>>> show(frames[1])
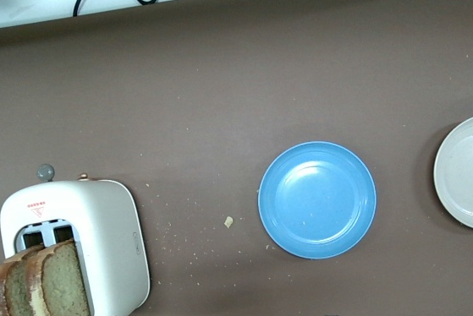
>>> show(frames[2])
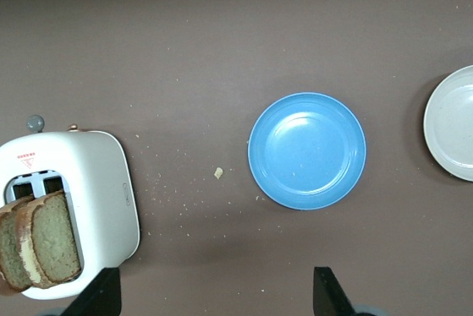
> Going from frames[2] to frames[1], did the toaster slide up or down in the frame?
Down
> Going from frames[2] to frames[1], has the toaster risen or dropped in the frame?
Dropped
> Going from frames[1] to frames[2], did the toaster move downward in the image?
No
